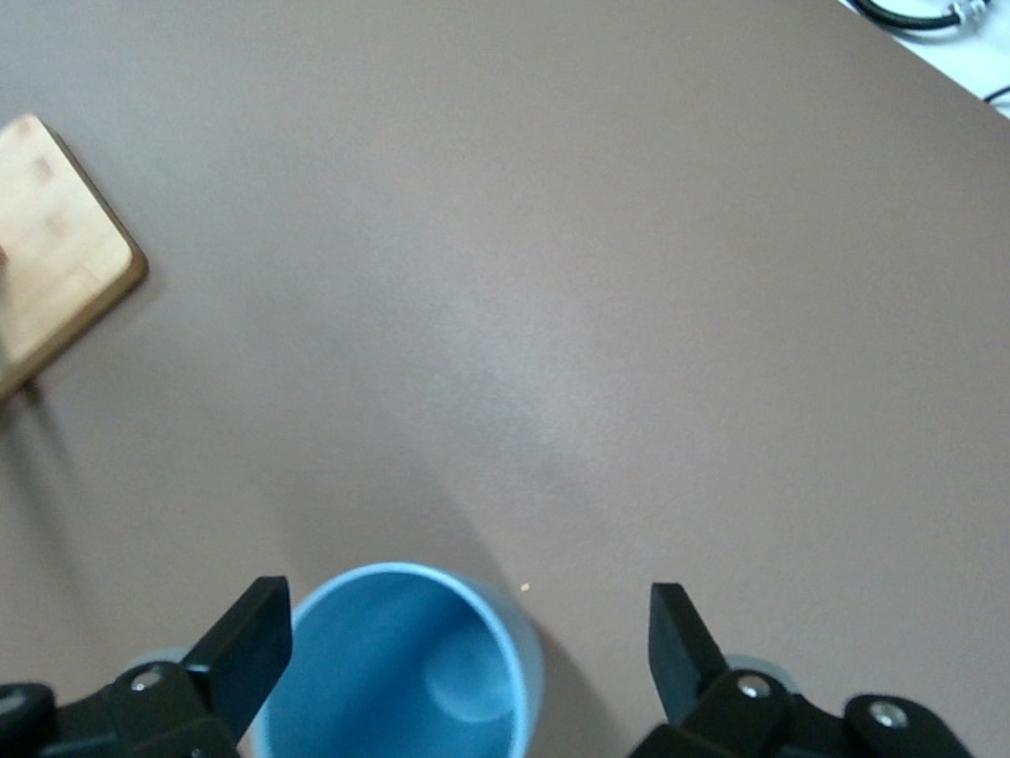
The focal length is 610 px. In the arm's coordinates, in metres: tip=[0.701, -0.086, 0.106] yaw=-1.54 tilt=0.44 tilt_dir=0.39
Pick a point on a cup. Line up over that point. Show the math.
Cup: at (418, 662)
Going straight down, the gripper lands at: (528, 605)
Offset right in the image: about -0.048 m
Offset up in the image: about -0.023 m
Image right, in the arm's axes = (cos(yaw), sin(yaw)) = (cos(-1.54), sin(-1.54)) = (0.031, -1.000)
Image up, in the arm's axes = (-sin(yaw), cos(yaw)) = (1.000, 0.031)
Move = offset right * image right + offset up * image up = -0.048 * (0.031, -1.000) + (-0.023) * (1.000, 0.031) = (-0.024, 0.047) m
New position = tip + move = (0.701, -0.086) + (-0.024, 0.047) = (0.677, -0.039) m
Distance to move = sqrt((-0.024)^2 + 0.047^2) = 0.053 m
Lined up already (within 0.02 m)? 0.053 >= 0.02, so no
